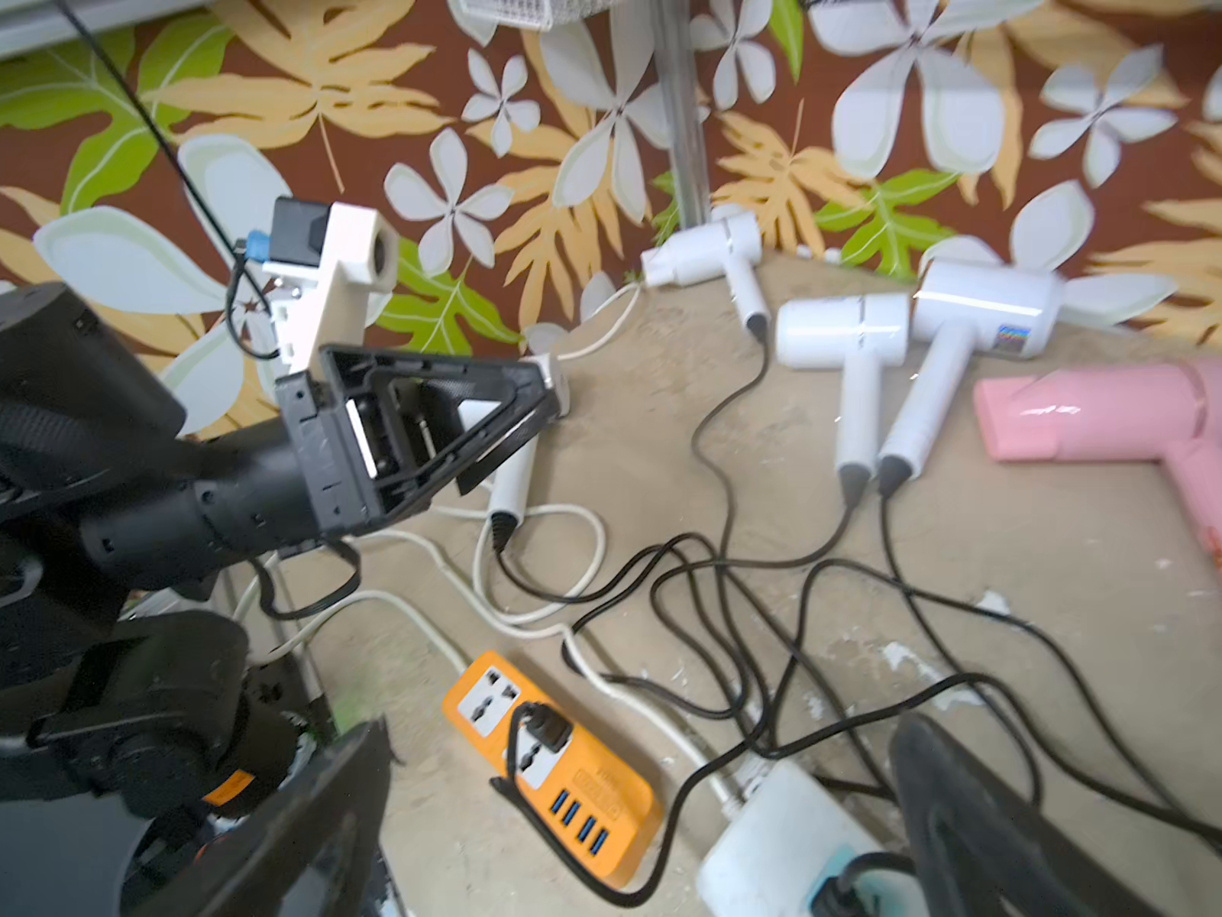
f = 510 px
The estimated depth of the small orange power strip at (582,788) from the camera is 11.9 inches.
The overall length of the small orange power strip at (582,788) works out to 6.4 inches.
